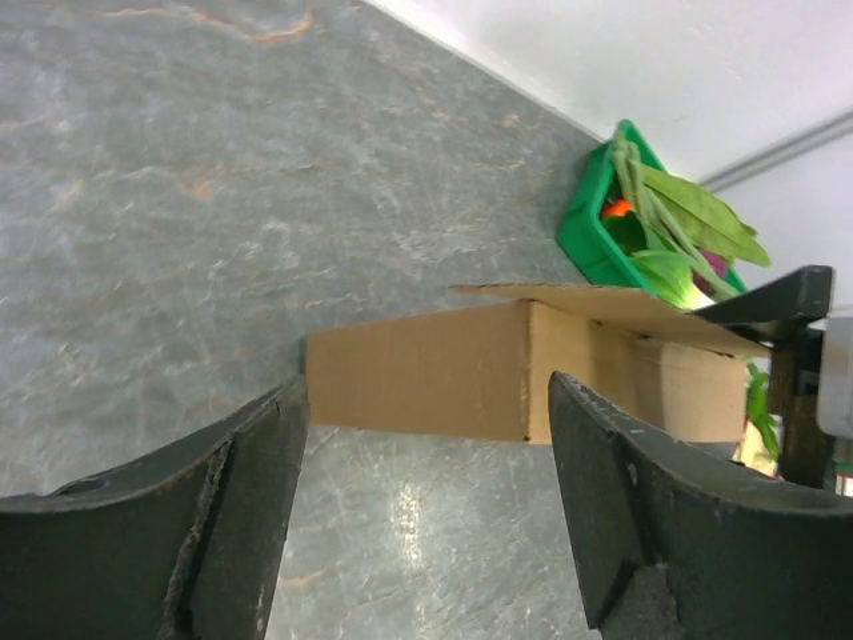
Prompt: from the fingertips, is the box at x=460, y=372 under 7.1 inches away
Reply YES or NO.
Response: YES

